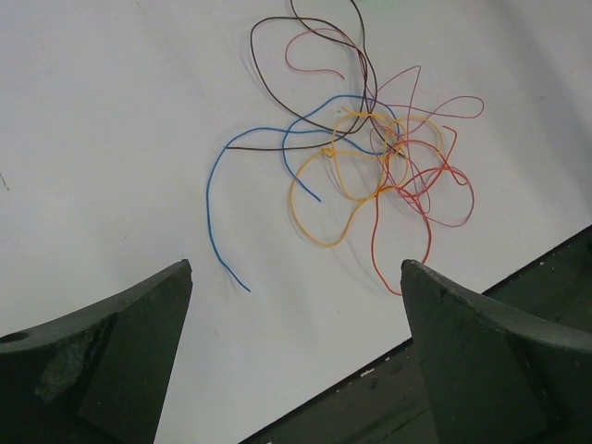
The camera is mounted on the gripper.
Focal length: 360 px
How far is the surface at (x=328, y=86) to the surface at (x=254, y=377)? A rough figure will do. roughly 13 in
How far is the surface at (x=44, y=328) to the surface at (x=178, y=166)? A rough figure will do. roughly 12 in
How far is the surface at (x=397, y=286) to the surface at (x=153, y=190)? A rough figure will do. roughly 11 in
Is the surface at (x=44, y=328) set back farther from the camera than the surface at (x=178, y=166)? no
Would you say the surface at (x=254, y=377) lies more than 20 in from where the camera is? no
